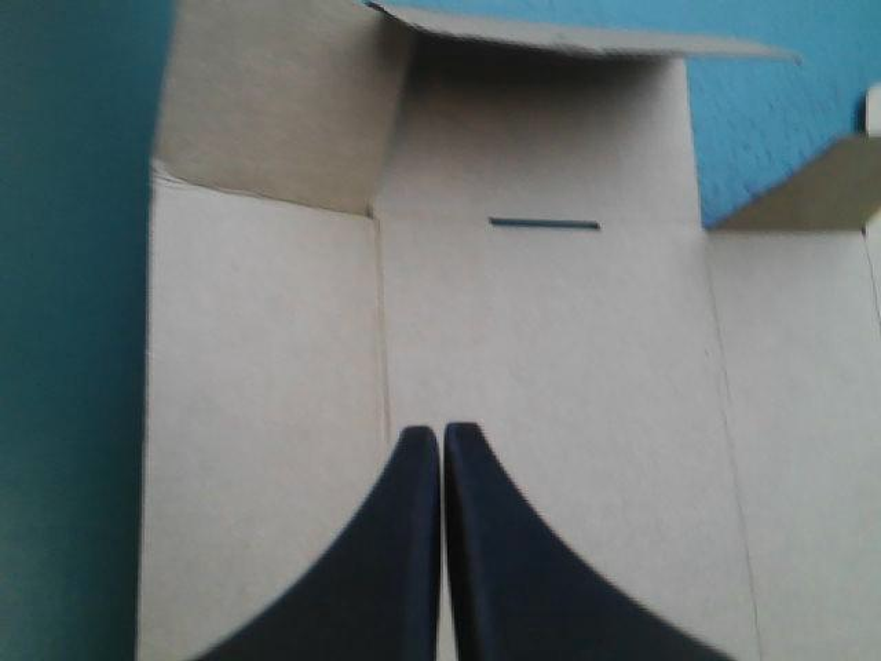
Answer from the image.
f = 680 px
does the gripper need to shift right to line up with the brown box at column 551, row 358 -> yes
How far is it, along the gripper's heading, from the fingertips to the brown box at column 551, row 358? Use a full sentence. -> The along-axis distance from the fingertips to the brown box at column 551, row 358 works out to 226 millimetres.
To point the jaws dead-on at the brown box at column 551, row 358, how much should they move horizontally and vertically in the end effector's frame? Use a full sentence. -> The alignment correction needed for the brown box at column 551, row 358 in the gripper's frame is 62 millimetres to the right and 87 millimetres down.
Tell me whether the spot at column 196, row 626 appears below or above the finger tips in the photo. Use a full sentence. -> In the photo, the spot at column 196, row 626 is below the finger tips.
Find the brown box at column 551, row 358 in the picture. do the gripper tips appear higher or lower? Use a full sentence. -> In the picture, the gripper tips appear lower than the brown box at column 551, row 358.
